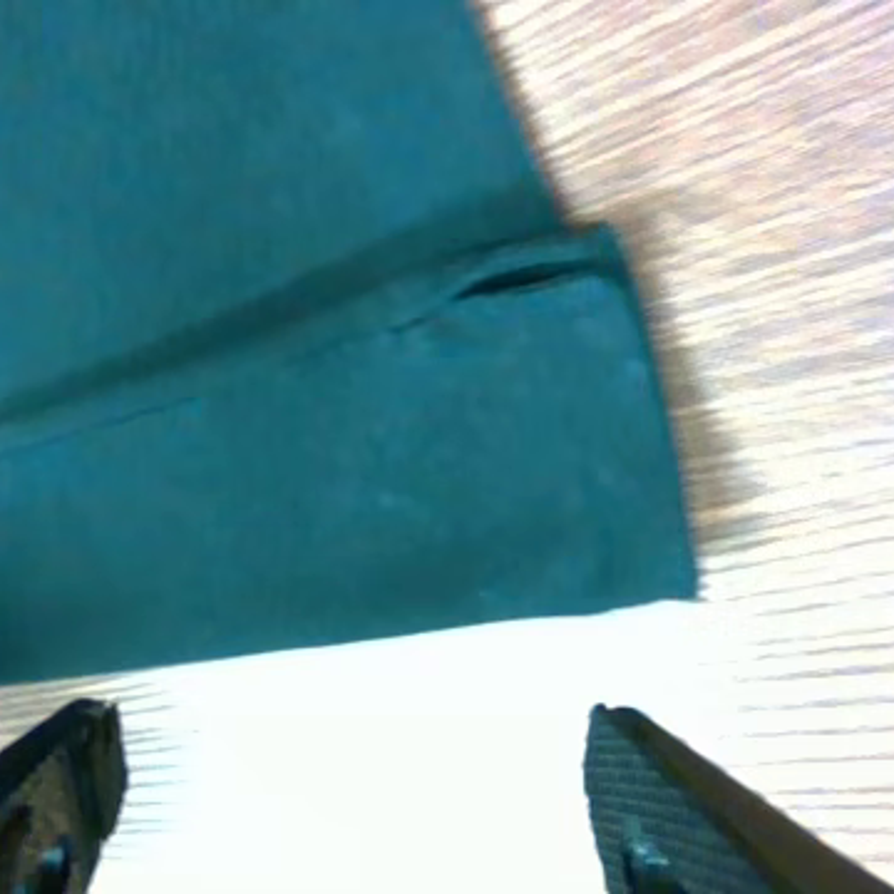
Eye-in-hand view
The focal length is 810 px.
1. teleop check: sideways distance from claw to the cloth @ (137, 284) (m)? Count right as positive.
-0.064
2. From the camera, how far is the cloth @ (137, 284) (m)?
0.237
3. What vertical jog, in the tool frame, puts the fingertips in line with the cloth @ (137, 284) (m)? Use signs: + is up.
0.016
